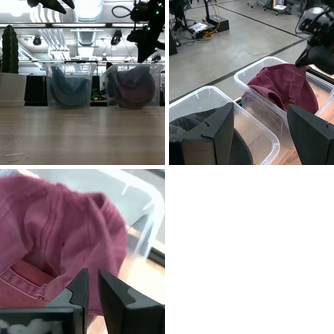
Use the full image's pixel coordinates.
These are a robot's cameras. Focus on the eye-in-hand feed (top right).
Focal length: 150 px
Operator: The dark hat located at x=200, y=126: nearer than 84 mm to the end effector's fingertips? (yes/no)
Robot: Yes
